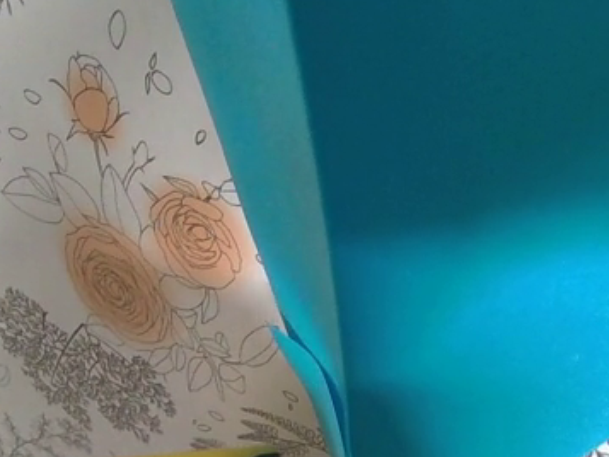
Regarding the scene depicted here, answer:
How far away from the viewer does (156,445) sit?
0.223 metres

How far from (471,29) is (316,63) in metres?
0.026

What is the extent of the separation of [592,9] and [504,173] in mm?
27

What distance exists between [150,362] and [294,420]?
51 mm

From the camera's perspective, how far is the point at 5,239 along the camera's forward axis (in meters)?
0.211

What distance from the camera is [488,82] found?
98 millimetres

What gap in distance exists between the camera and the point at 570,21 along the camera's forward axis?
0.088 meters

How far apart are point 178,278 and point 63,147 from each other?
43 millimetres

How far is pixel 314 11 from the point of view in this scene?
0.105 meters

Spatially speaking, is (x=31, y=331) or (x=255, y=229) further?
(x=31, y=331)

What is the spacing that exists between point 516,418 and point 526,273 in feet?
0.112

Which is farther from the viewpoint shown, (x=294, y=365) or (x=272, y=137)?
(x=294, y=365)

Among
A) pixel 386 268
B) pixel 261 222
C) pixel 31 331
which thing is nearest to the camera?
pixel 386 268

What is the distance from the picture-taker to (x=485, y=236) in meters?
0.109

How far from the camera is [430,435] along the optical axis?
0.435 ft

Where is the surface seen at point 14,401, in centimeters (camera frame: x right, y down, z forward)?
(-11.8, 7.1, 27.3)

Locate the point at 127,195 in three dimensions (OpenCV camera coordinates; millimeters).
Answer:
(-43, -8, 166)

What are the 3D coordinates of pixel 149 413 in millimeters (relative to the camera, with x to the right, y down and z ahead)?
(-50, 60, 214)

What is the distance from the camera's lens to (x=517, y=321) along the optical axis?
0.114 metres

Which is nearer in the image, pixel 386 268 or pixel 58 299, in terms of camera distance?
pixel 386 268

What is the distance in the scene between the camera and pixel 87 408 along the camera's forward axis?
9.35 inches

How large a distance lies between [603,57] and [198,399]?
0.480 ft

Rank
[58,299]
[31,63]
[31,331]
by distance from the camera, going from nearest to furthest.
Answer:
[31,63]
[58,299]
[31,331]
